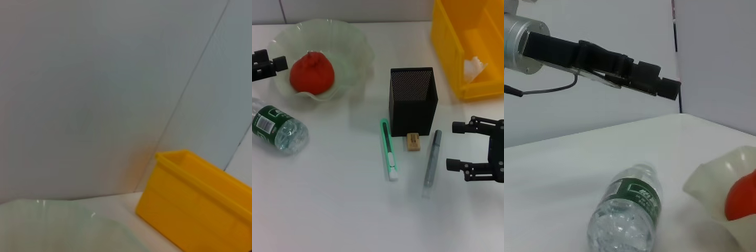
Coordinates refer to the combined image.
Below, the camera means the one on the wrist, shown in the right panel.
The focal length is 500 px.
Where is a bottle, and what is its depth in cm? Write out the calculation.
Pixel: (626, 219)
Opposite edges: (595, 211), (657, 223)
Size in the image = √((657 - 595)² + (223 - 211)²) = 63 px
True size ≈ 5.9 cm
Depth = focal length × true size / size in the image = 500 × 5.9 / 63 = 46.8 cm
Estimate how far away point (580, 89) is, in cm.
93.1
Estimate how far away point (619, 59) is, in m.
0.465
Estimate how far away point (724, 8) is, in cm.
80.2
